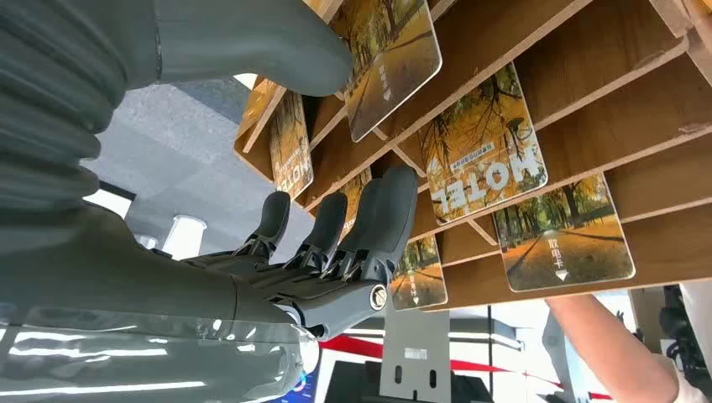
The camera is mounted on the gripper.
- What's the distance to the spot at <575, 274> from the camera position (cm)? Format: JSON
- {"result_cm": 15.5}
